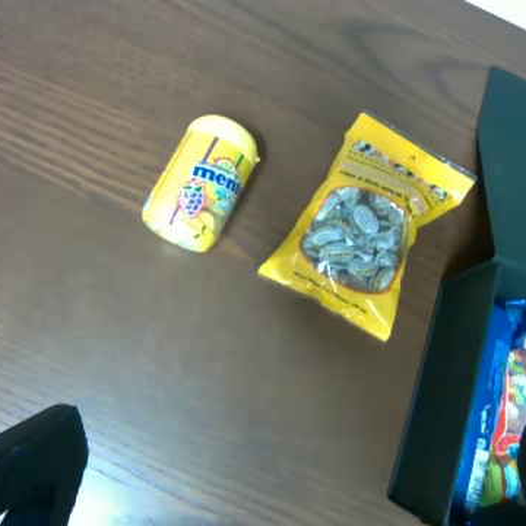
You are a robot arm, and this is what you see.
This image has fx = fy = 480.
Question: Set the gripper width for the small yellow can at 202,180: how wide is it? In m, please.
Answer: 0.053

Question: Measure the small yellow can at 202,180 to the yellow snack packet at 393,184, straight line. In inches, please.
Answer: 6.0

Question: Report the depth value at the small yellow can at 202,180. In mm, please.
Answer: 329

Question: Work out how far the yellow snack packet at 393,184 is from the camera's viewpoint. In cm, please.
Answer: 38.1

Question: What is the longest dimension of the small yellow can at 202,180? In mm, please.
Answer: 96

